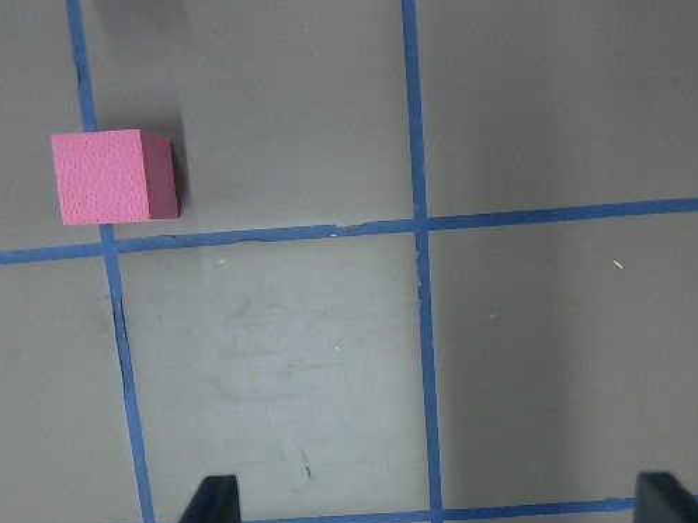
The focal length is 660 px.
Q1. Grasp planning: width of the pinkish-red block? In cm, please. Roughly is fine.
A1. 8 cm

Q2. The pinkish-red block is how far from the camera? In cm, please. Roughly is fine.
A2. 44 cm

